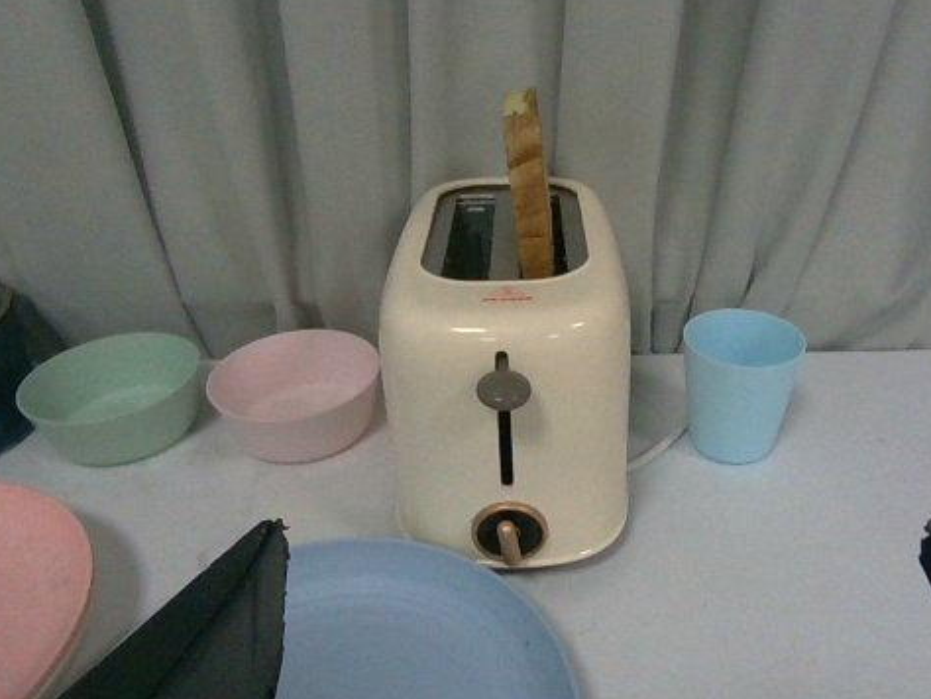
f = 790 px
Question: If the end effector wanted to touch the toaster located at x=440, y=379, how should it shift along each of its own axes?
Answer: Left: 4.2cm / down: 12.9cm / forward: 23.9cm.

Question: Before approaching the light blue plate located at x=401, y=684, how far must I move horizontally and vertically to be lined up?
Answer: Left: 6.1cm / down: 25.8cm.

